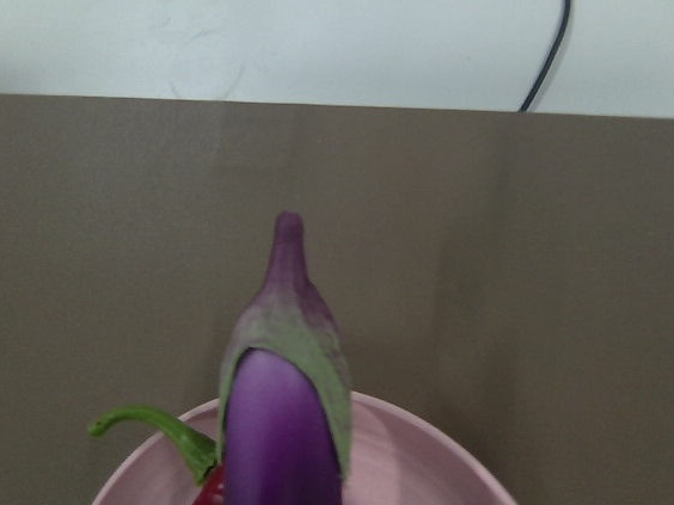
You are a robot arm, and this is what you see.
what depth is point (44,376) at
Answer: Approx. 27.7 cm.
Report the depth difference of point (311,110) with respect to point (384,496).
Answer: Approx. 4.5 cm.
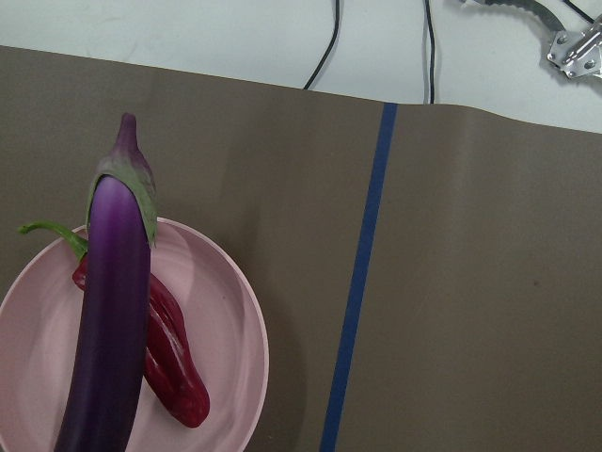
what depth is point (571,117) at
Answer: Approx. 41.7 cm.
